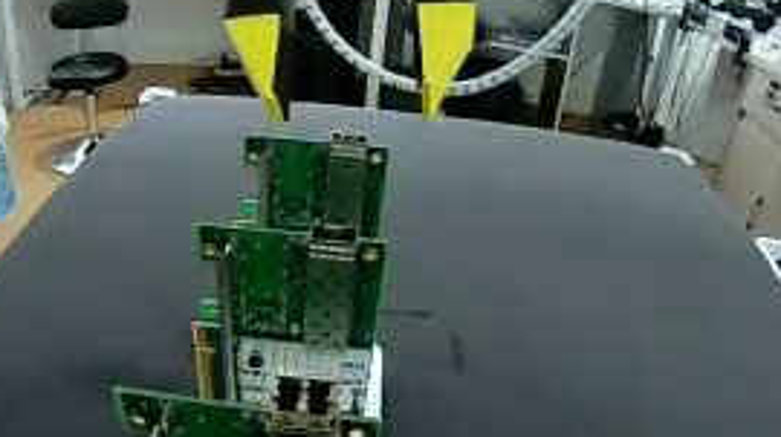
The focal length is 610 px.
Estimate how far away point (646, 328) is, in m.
0.419
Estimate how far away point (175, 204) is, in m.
0.504
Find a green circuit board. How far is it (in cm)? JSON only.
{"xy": [313, 180], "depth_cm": 27.2}
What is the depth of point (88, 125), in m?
2.181
